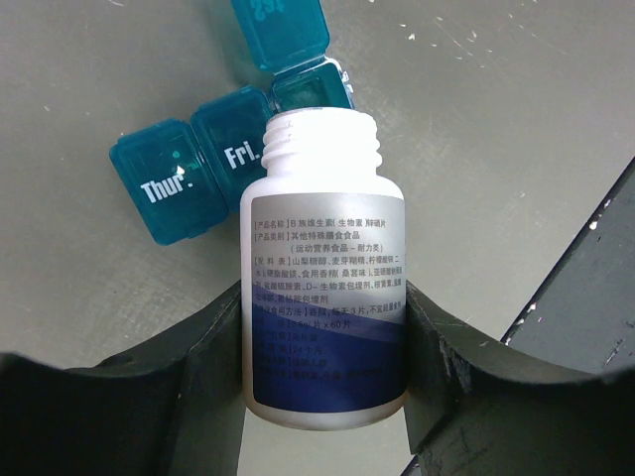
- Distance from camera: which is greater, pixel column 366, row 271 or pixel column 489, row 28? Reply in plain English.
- Looks like pixel column 489, row 28.
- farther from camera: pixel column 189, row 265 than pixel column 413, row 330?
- yes
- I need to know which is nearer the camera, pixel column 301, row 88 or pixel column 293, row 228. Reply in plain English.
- It's pixel column 293, row 228.
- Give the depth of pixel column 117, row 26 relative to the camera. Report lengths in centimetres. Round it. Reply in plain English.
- I'd estimate 14 centimeters.
